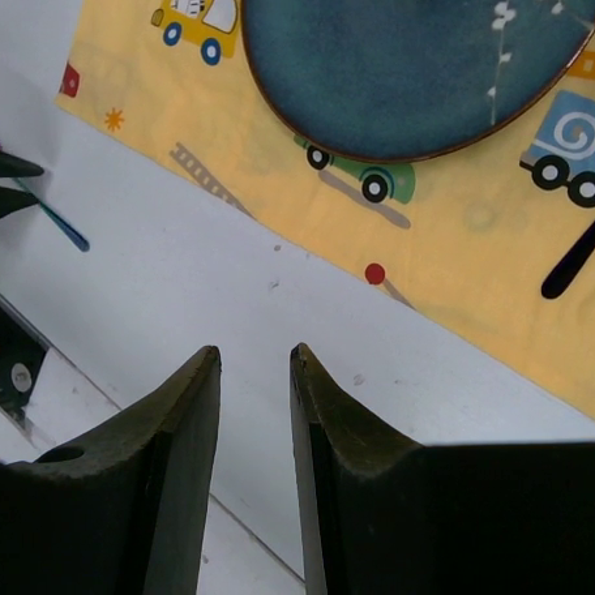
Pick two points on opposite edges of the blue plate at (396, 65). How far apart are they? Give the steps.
Physical span ≈ 18.4 cm
Opposite edges: (251, 65), (568, 65)
Apparent span = 568 - 251 = 317 px
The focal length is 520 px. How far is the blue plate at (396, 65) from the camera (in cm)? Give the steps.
Distance from the camera = focal length · physical span / apparent span = 520 · 18.4 / 317 = 30.2 cm
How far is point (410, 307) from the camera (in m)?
0.329
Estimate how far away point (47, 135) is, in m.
0.479
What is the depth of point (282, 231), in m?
0.367
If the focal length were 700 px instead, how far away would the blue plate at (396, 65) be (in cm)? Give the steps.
Distance from the camera = focal length · physical span / apparent span = 700 · 18.4 / 317 = 40.6 cm
